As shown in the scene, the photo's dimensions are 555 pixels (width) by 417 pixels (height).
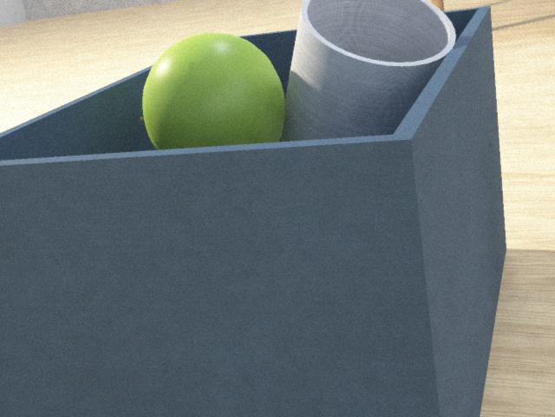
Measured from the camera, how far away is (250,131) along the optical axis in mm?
389

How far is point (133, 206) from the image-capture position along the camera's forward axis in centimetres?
28.7

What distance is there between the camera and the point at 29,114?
140.9cm

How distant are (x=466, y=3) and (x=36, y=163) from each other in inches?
69.33

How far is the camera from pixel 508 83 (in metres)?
1.04

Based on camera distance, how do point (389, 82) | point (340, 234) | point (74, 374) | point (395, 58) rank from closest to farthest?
point (340, 234) → point (74, 374) → point (389, 82) → point (395, 58)

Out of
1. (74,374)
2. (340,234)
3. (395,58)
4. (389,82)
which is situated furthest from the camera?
(395,58)

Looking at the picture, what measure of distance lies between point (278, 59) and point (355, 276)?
0.32 metres

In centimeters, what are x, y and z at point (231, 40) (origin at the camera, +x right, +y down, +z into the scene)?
(-2.3, -8.5, 39.7)

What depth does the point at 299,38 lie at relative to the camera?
15.32 inches

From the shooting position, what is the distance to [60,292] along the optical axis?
0.31 m

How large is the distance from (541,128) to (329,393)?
616mm

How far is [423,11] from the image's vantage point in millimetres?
414

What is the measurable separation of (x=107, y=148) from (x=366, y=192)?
0.716ft

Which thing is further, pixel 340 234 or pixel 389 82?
pixel 389 82

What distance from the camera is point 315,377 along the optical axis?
28.9 cm

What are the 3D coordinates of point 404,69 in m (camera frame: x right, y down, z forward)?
(0.059, -0.065, 0.366)

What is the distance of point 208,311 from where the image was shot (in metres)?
0.29

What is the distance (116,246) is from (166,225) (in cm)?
2.4

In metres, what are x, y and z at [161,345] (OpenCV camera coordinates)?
(-0.045, 0.053, 0.307)

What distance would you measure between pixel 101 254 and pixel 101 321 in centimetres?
3.0

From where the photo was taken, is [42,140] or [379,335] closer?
[379,335]
